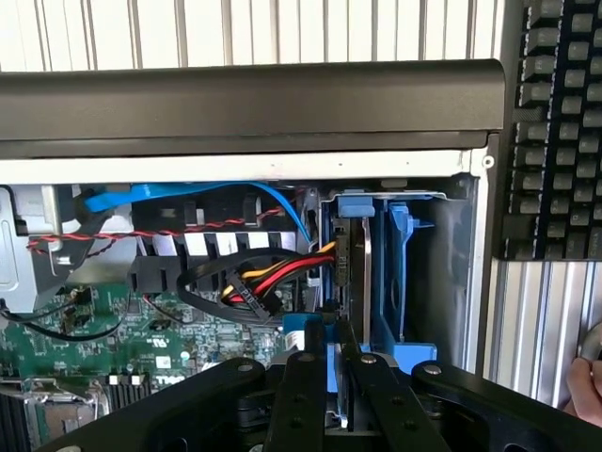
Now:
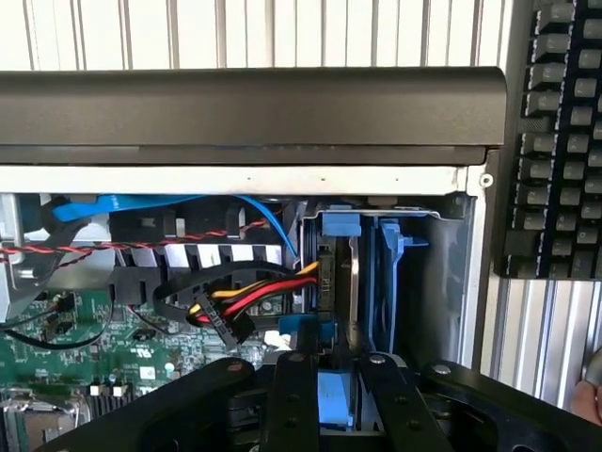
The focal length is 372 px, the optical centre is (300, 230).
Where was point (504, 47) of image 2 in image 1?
[498, 41]
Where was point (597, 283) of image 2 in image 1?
[590, 263]
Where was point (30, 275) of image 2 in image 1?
[67, 262]
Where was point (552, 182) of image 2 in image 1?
[546, 168]
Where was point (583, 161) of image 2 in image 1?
[574, 148]
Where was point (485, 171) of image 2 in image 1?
[487, 153]
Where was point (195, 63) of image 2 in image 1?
[203, 62]
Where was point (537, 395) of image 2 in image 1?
[536, 375]
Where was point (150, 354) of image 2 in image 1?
[165, 344]
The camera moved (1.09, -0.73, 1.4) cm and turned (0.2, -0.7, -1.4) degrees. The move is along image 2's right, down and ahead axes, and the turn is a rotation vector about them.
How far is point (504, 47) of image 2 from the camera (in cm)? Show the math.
In image 1: (498, 41)
Lens distortion: small
With the camera's turn undone = (498, 41) rotated by (-0.2, 0.7, 1.4) degrees = (508, 46)
Parallax in x = 508 − 504 = 4 px, too small to triangulate
Depth by eye ≈ 29.1 cm
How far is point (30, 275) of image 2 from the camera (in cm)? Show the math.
In image 1: (67, 262)
Lens distortion: small
With the camera's turn undone = (67, 262) rotated by (-0.2, 0.7, 1.4) degrees = (72, 257)
Parallax in x = 72 − 30 = 42 px
Pixels from centre = 72 − 300 = -228 px
Depth = (focal length × move right − pixels from centre × move ahead) ÷ parallax = (372 × 1.09 − (-228) × 1.4) ÷ 42 = (405.48 − (-319.2)) ÷ 42 = 724.68 ÷ 42 = 17.3 cm
